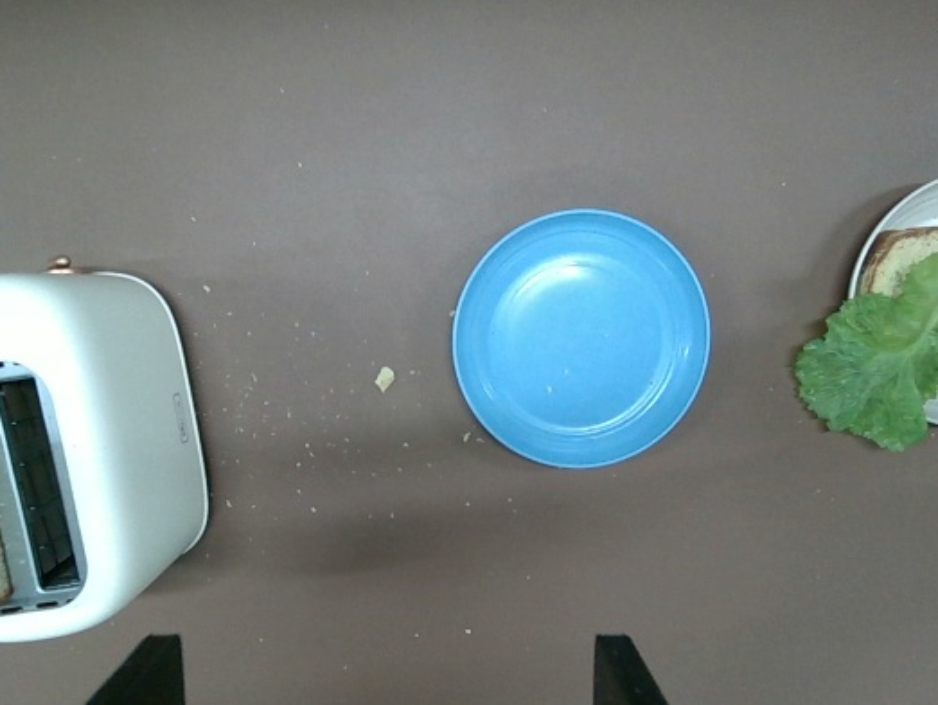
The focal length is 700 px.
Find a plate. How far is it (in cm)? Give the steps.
Position in the image: (583, 313)
Opposite edges: (581, 209), (581, 466)
Span in pixels = 466 - 209 = 257 px
Actual span ≈ 19.9 cm
Distance = focal length · actual span / span in pixels = 700 · 19.9 / 257 = 54.2 cm
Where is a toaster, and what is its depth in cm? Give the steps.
Position in the image: (63, 360)
Opposite edges: (6, 274), (84, 629)
Span in pixels = √((84 - 6)² + (629 - 274)²) = 363 px
Actual span ≈ 21.5 cm
Distance = focal length · actual span / span in pixels = 700 · 21.5 / 363 = 41.5 cm
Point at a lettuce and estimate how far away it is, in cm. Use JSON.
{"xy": [886, 355], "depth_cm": 51.0}
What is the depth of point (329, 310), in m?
0.55
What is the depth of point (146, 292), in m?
0.52
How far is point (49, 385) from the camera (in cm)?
39.8
